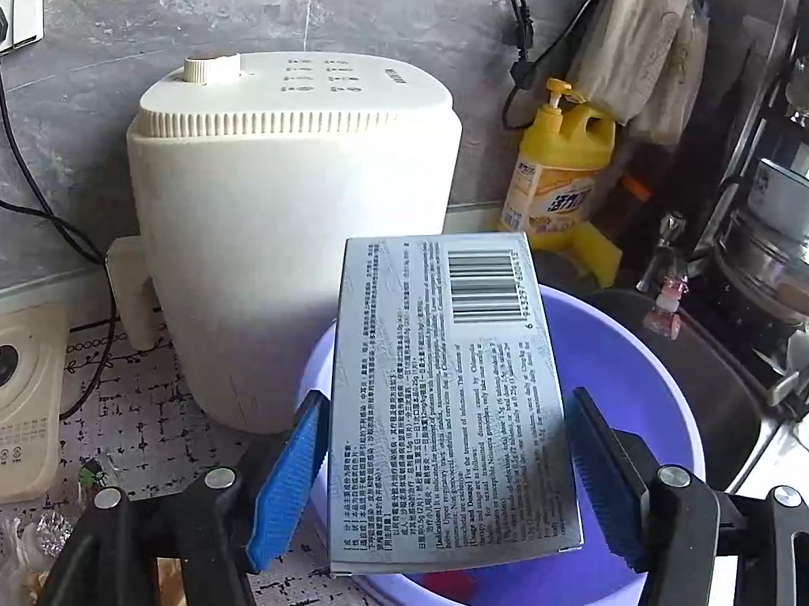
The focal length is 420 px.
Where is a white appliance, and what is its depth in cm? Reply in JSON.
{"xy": [289, 194], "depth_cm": 18.0}
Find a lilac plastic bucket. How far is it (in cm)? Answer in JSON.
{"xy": [650, 370], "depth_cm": 21.3}
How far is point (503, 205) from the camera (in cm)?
58.8
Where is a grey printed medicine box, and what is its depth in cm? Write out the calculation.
Location: (446, 397)
Edge pixels: (331, 409), (561, 397)
Span in the image = √((561 - 331)² + (409 - 397)²) = 230 px
Physical span ≈ 6.0 cm
Depth = focal length × physical span / span in the image = 420 × 6.0 / 230 = 11.0 cm
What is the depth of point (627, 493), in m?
0.070
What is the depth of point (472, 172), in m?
0.533
